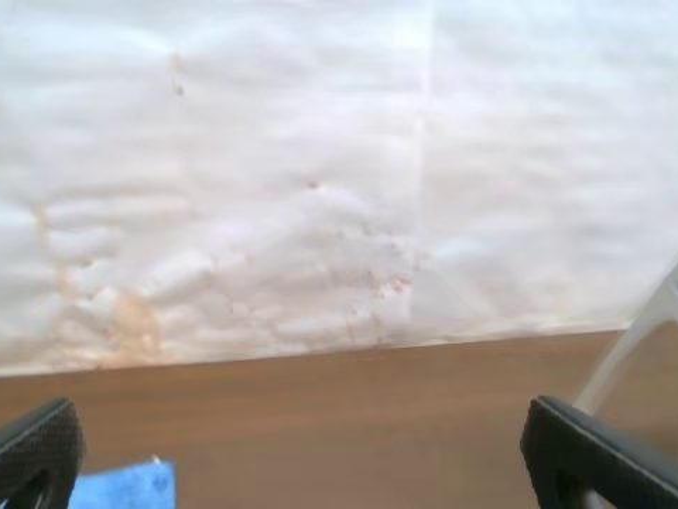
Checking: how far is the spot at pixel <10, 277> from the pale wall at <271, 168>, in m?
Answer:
Roughly 0.358 meters.
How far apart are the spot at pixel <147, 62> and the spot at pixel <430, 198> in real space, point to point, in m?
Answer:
Roughly 0.393 meters.
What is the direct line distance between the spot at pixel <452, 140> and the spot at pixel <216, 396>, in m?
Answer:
Roughly 0.453 meters.
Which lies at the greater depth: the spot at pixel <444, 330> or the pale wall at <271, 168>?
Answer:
The spot at pixel <444, 330>.
